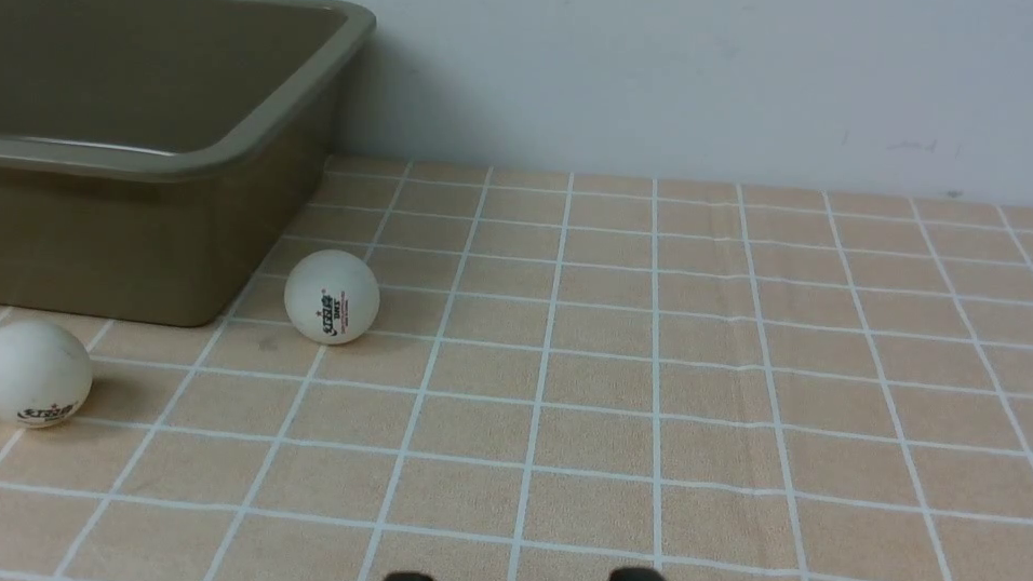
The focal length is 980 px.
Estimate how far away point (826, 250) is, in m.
0.51
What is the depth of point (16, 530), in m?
0.33
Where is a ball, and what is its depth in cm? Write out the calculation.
Location: (329, 291)
Edges: (284, 296), (379, 296)
Size in the image = 379 - 284 = 95 px
Actual size: about 3.9 cm
Depth = focal length * actual size / size in the image = 980 * 3.9 / 95 = 40.2 cm
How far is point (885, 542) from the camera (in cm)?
34.1
